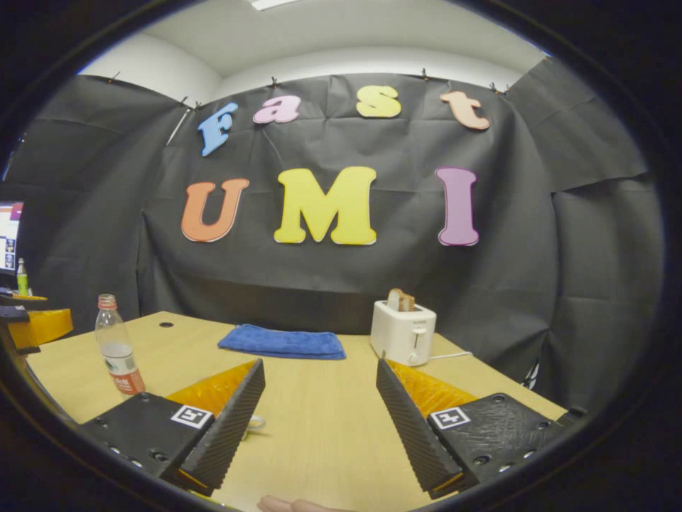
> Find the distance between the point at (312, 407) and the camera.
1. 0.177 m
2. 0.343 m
2
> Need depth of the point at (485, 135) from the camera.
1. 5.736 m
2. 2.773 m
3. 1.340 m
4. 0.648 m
4
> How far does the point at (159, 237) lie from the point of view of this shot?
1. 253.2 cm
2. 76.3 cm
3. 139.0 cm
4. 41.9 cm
2
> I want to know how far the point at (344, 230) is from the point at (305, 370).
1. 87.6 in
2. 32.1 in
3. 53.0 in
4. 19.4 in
4
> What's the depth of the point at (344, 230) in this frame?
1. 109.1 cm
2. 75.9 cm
2
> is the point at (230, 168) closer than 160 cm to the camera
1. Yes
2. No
1
